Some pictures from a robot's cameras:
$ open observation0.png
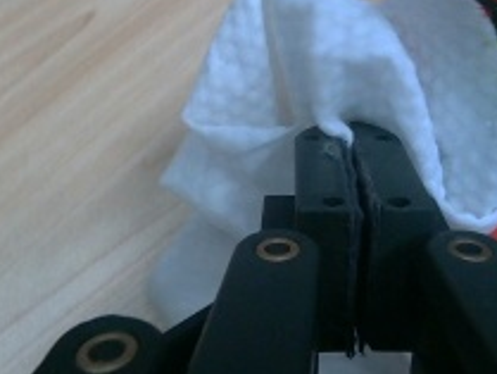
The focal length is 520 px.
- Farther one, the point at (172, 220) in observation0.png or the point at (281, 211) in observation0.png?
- The point at (172, 220) in observation0.png.
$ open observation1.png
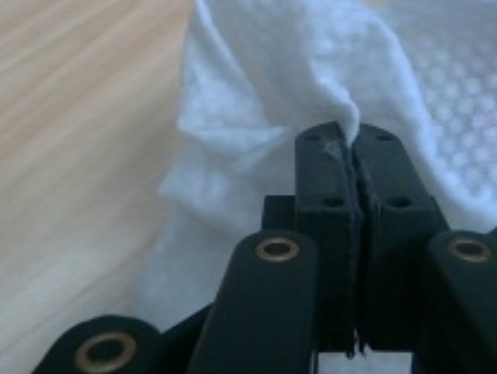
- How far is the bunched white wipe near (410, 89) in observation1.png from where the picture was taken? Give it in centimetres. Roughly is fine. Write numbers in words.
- Nine centimetres.
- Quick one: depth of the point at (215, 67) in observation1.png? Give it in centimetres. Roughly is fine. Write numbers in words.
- Ten centimetres.
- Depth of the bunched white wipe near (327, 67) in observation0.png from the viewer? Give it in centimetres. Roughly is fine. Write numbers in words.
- Eight centimetres.
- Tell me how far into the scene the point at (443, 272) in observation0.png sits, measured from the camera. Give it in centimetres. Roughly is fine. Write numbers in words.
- Six centimetres.
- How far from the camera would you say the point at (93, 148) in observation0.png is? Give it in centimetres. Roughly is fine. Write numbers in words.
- Sixteen centimetres.
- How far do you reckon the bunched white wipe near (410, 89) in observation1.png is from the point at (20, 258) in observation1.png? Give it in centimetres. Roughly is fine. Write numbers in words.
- Eleven centimetres.
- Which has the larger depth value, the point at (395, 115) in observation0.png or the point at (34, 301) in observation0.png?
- The point at (34, 301) in observation0.png.
